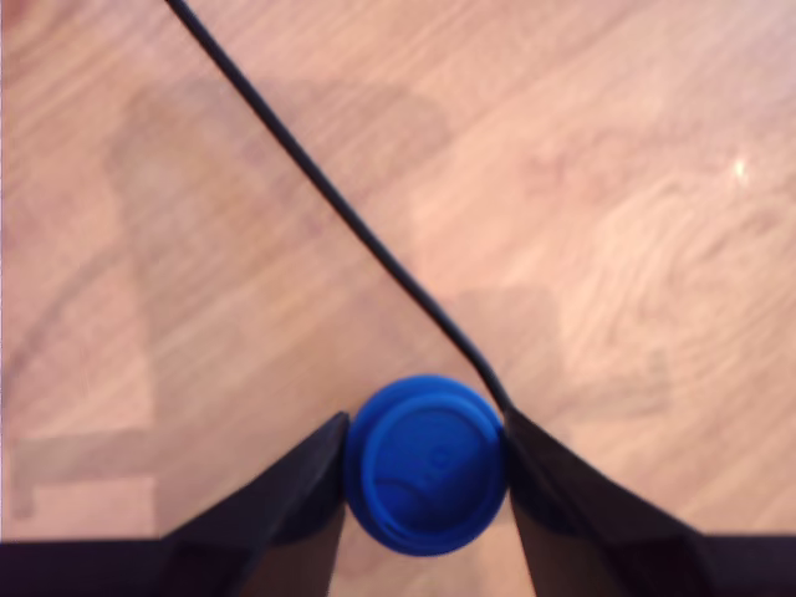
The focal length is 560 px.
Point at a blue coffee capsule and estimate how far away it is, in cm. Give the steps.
Location: (425, 463)
Edges: (343, 469), (502, 462)
Span in pixels = √((502 - 343)² + (469 - 462)²) = 159 px
Real span ≈ 3.2 cm
Distance from the camera = focal length × real span / span in pixels = 560 × 3.2 / 159 = 11.3 cm
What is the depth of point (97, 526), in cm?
15.1
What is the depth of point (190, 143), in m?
0.166
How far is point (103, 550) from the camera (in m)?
0.058
